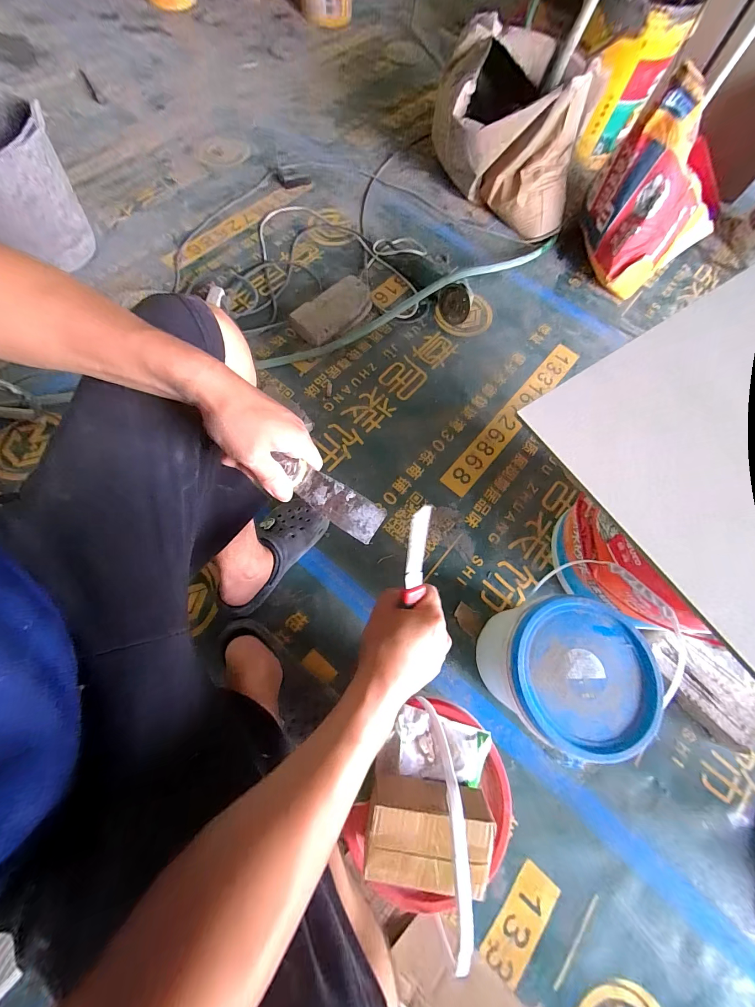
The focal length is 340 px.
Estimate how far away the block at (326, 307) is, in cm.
86.9
